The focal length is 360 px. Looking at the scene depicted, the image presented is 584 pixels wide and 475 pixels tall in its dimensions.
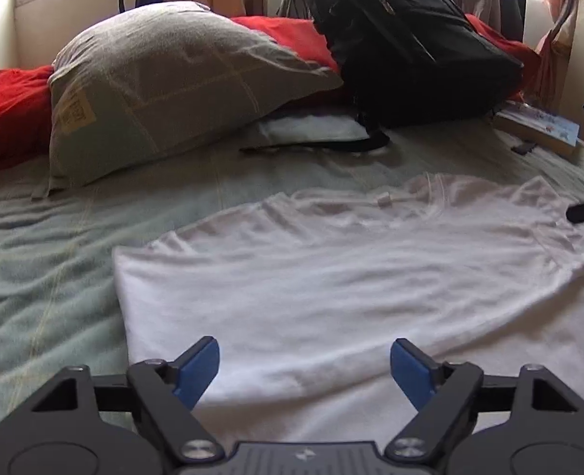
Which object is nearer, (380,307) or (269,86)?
(380,307)

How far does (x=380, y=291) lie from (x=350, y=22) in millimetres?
471

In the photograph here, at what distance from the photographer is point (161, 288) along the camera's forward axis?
25.6 centimetres

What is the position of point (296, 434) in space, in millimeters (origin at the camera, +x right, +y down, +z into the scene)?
(2, 101, 166)

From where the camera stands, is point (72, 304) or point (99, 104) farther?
point (99, 104)

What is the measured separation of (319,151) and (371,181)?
0.10 meters

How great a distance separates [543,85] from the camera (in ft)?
5.22

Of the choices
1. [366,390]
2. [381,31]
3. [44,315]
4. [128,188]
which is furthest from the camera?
[381,31]

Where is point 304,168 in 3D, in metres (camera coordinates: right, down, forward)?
(0.015, -0.083, 0.426)

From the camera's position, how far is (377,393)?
185 mm

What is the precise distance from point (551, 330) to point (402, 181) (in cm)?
23.8

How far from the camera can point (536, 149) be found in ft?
1.78

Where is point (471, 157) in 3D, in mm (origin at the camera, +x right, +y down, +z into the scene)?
(259, -120, 469)

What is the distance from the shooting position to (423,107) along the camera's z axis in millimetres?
525

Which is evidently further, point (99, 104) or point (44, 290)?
point (99, 104)

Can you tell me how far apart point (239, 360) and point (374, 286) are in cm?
11.2

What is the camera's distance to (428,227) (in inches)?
12.56

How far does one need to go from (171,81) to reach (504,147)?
0.53 m

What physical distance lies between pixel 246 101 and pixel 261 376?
1.315 feet

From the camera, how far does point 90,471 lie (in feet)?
0.15

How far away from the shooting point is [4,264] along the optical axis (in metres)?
0.28

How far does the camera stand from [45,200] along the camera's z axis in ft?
1.28

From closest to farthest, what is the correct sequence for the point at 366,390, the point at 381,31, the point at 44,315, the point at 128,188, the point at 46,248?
the point at 366,390, the point at 44,315, the point at 46,248, the point at 128,188, the point at 381,31
